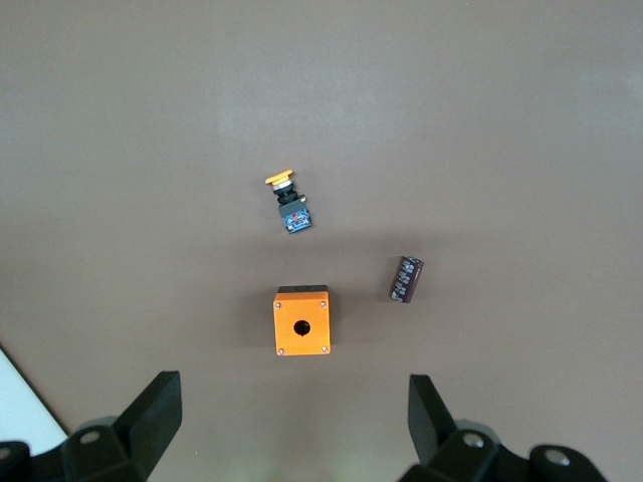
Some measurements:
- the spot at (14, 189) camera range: 0.537 m.
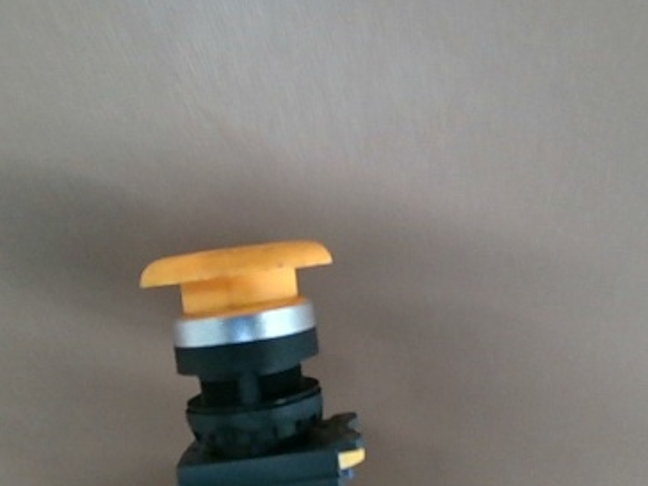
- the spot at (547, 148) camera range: 0.198 m.
